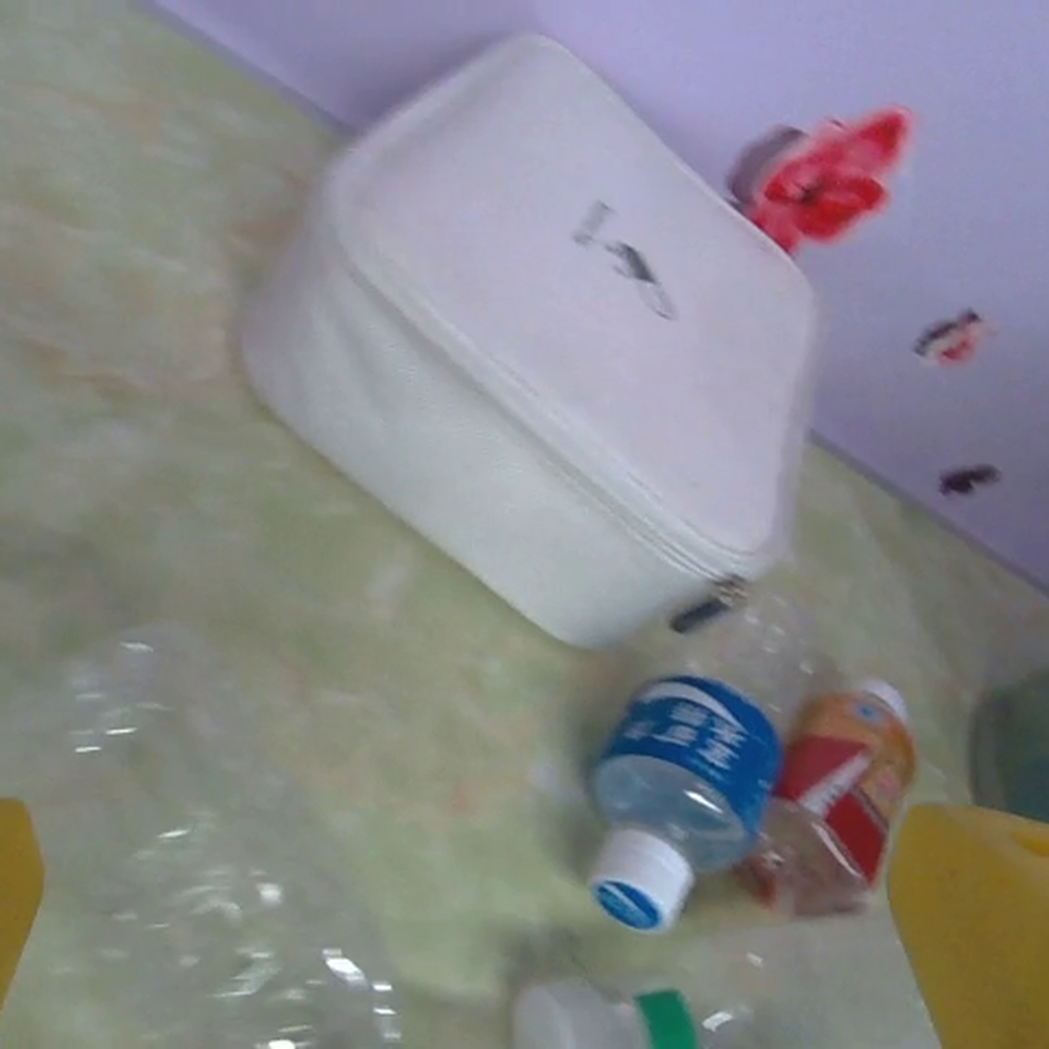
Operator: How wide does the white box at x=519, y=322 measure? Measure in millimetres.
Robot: 221 mm
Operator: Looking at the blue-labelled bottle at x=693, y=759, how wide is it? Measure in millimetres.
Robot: 59 mm
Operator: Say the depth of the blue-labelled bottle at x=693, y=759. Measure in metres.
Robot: 0.310 m
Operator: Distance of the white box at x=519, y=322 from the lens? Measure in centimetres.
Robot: 31.6 cm
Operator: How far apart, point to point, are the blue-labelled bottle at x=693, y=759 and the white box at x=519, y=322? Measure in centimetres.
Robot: 17.1 cm
